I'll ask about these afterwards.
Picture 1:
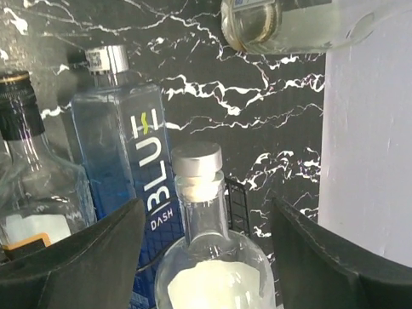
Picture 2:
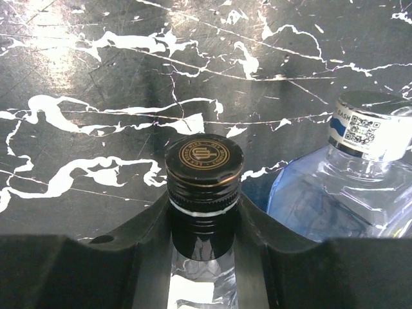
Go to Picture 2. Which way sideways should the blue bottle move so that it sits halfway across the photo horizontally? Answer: Left.
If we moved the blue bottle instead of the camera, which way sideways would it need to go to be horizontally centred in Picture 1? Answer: Right.
